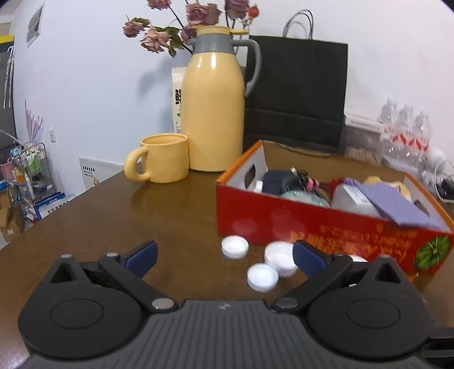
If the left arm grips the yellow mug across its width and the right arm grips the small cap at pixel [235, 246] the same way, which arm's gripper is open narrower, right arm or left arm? right arm
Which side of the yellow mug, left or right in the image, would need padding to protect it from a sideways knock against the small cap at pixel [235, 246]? right
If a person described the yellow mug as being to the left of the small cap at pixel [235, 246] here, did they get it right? yes
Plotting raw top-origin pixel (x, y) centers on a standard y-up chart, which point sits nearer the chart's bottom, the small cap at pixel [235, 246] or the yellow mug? the yellow mug
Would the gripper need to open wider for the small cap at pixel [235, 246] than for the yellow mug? no
